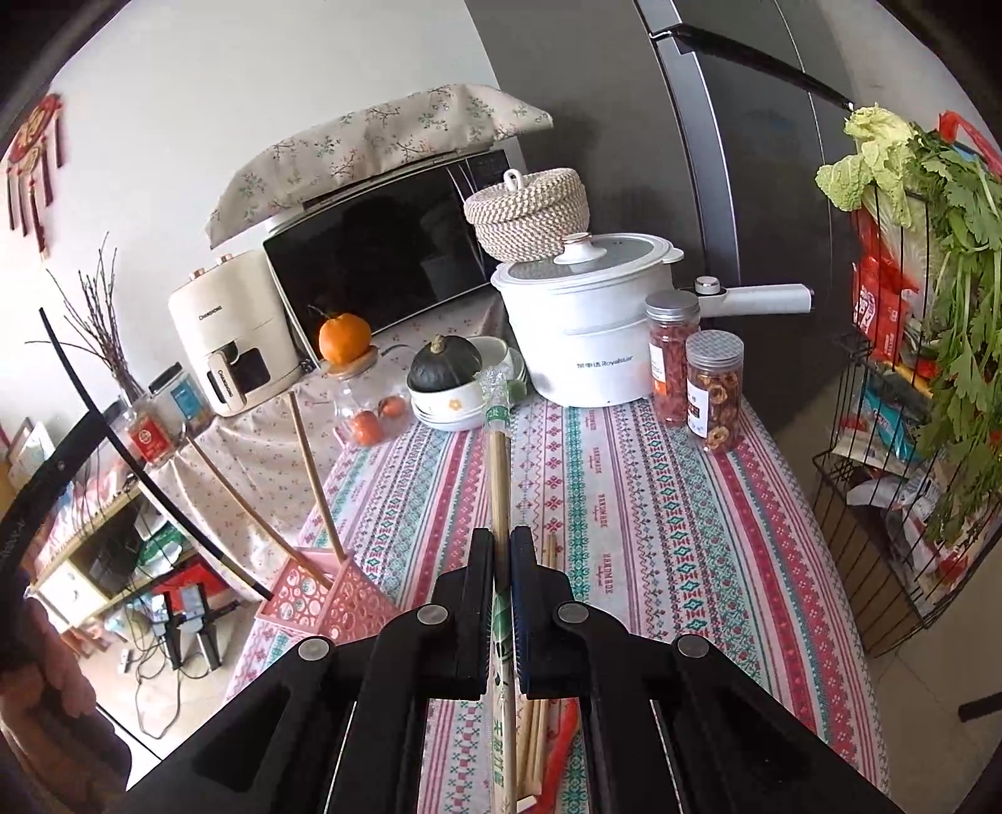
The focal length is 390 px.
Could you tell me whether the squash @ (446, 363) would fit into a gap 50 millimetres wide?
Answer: no
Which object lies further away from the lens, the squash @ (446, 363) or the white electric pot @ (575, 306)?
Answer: squash
